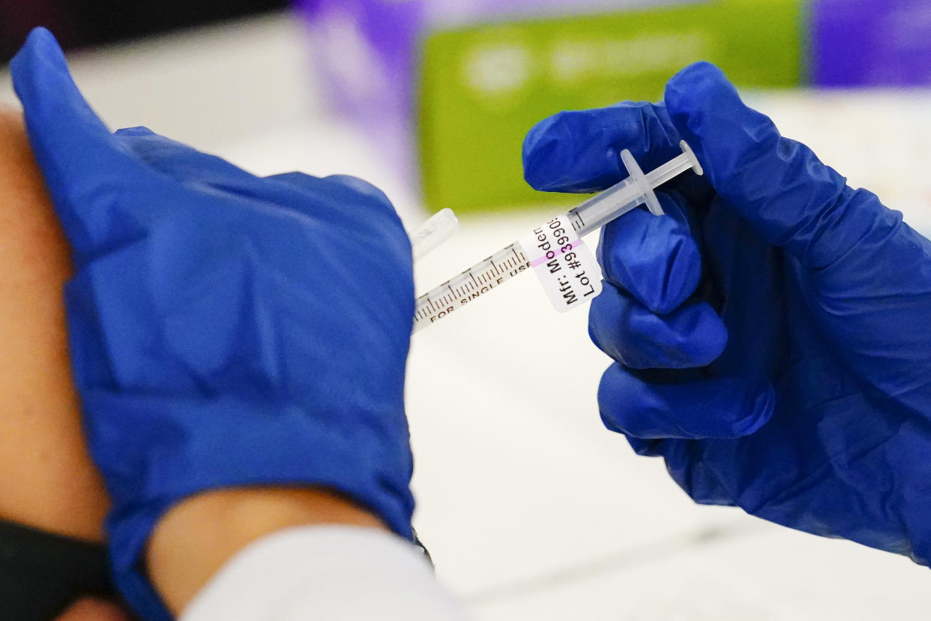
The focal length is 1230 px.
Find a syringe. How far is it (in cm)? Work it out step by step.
Location: (515, 250)
Endpoints: (417, 300), (696, 160)
Size in the image = sqrt((696 - 417)**2 + (300 - 160)**2) = 312 px
Actual size ~ 8.8 cm
Depth = focal length * actual size / size in the image = 1230 * 8.8 / 312 = 34.7 cm
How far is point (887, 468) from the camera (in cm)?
35.8
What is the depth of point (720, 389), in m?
0.345
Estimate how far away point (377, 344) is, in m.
0.286
